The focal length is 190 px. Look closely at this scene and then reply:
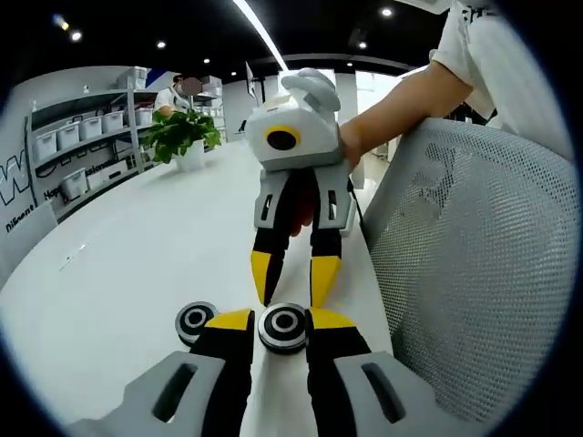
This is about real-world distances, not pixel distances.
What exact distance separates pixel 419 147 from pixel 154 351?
377mm

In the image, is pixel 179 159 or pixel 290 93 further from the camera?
pixel 179 159

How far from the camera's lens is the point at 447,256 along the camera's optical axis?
13.4 cm

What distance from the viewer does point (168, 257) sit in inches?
9.31

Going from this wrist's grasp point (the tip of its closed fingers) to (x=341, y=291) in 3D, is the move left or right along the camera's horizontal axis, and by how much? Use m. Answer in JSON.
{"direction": "right", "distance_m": 0.048}

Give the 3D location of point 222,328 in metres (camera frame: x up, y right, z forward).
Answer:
(-0.052, -0.032, 0.080)

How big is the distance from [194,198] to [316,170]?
36.5cm

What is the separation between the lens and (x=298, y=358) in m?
0.119

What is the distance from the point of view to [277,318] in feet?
0.443

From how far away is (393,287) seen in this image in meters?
0.184

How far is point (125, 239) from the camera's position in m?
0.282

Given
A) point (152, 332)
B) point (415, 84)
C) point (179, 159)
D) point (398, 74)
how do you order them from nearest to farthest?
point (152, 332)
point (415, 84)
point (179, 159)
point (398, 74)

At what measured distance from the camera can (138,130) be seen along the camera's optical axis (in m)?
1.753

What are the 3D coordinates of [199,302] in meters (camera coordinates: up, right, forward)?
(-0.071, -0.078, 0.147)

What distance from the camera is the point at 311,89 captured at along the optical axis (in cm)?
12.6

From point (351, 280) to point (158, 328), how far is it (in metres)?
0.205

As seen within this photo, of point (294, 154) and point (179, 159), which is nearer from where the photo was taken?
point (294, 154)

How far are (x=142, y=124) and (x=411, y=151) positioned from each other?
9.351 ft

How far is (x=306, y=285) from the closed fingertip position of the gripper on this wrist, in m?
0.074

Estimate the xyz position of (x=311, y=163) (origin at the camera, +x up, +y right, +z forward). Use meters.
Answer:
(0.053, 0.021, 0.168)

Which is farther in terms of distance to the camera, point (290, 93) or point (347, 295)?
point (347, 295)

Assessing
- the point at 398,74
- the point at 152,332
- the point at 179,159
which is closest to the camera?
the point at 152,332

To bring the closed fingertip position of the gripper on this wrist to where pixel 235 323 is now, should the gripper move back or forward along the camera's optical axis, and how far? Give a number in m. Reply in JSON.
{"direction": "back", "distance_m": 0.030}

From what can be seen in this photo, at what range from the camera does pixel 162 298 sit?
17.0 cm

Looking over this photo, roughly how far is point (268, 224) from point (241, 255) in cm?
8.4

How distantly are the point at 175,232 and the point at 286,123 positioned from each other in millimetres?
274

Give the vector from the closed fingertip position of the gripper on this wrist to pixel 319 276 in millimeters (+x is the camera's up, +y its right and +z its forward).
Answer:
(17, 20, 27)
